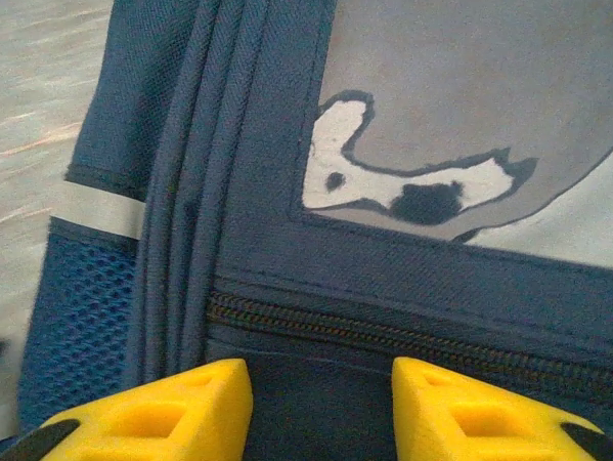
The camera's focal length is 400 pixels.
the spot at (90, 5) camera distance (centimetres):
16
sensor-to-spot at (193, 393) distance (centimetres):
7
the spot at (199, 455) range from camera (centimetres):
6
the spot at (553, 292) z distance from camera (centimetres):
10
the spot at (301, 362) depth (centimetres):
11
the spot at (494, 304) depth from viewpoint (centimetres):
10
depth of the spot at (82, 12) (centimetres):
16
